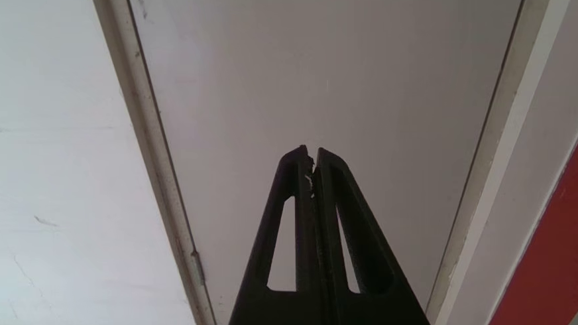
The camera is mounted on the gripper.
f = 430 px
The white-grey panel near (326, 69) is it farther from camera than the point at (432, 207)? nope
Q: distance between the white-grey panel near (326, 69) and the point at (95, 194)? 44.4cm
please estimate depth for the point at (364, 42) 58.6cm
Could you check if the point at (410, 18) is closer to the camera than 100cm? yep
